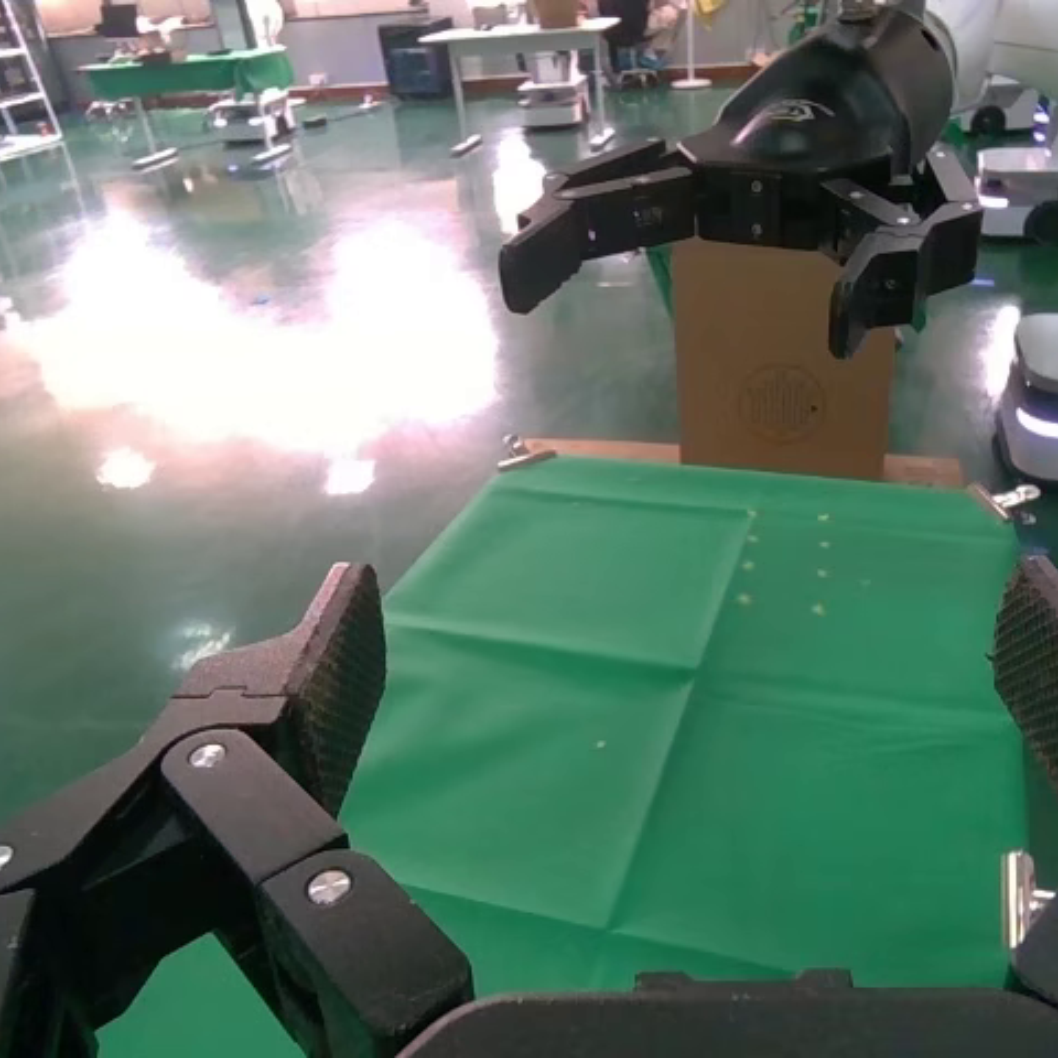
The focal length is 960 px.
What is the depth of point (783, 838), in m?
0.692
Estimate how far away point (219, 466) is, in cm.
257.3
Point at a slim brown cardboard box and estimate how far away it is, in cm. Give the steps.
Pixel: (783, 406)
Edge pixels: (678, 350), (893, 369)
Size in pixels = √((893 − 678)² + (369 − 350)²) = 216 px
Real size ≈ 37.5 cm
Depth = focal length × real size ÷ size in pixels = 960 × 37.5 ÷ 216 = 166.7 cm
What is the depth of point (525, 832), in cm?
69.8
